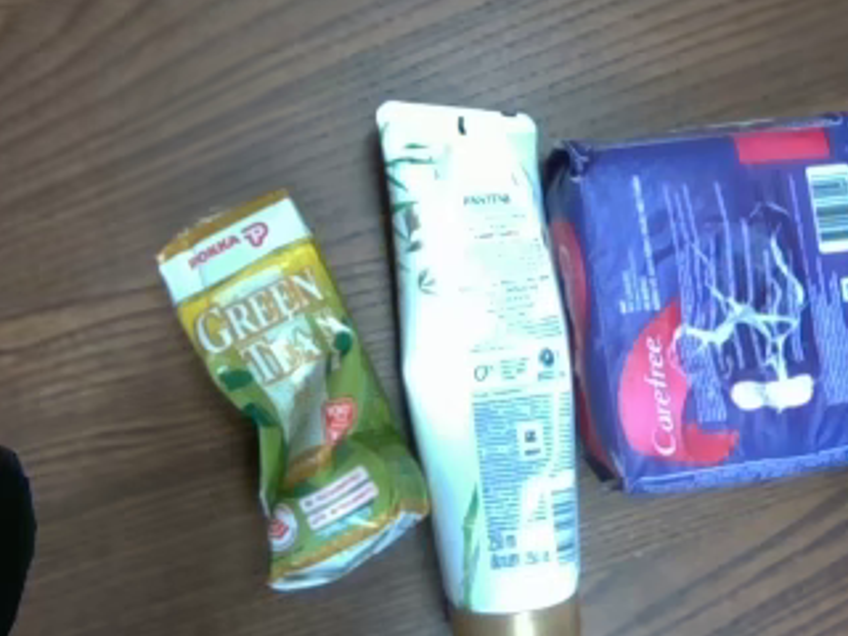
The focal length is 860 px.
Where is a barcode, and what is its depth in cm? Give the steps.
Pixel: (838, 213)
Opposite edges: (829, 166), (843, 250)
Size in the image = √((843 − 829)² + (250 − 166)²) = 85 px
Actual size ≈ 3.2 cm
Distance = focal length × actual size / size in the image = 860 × 3.2 / 85 = 32.4 cm
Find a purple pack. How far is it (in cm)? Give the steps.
Pixel: (743, 388)
Opposite edges: (702, 134), (757, 477)
Size in the image = √((757 − 702)² + (477 − 134)²) = 347 px
Actual size ≈ 12.5 cm
Distance = focal length × actual size / size in the image = 860 × 12.5 / 347 = 31.0 cm
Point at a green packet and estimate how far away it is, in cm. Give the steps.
Pixel: (343, 494)
Opposite edges: (233, 210), (358, 562)
Size in the image = √((358 − 233)² + (562 − 210)²) = 374 px
Actual size ≈ 12.8 cm
Distance = focal length × actual size / size in the image = 860 × 12.8 / 374 = 29.4 cm
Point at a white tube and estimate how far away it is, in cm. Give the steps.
Pixel: (478, 282)
Opposite edges: (407, 391), (568, 375)
Size in the image = √((568 − 407)² + (391 − 375)²) = 162 px
Actual size ≈ 6.0 cm
Distance = focal length × actual size / size in the image = 860 × 6.0 / 162 = 31.9 cm
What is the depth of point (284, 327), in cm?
30.0
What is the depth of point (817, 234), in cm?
31.7
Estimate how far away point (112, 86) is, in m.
0.351
